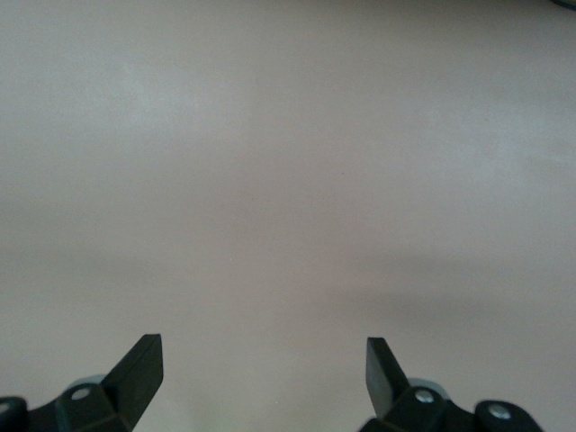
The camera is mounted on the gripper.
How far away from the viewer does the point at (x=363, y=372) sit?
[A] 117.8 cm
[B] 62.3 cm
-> [B]
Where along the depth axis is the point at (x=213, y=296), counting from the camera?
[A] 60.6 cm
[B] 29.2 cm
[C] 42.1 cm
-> [A]
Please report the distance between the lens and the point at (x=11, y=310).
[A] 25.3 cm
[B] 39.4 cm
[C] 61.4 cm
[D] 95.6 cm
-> [C]
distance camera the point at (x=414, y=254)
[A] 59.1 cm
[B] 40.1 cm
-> [A]
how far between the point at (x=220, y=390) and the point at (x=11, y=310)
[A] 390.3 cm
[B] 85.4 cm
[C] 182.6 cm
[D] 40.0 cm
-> [D]
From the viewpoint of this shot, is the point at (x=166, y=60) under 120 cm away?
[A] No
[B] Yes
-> [B]
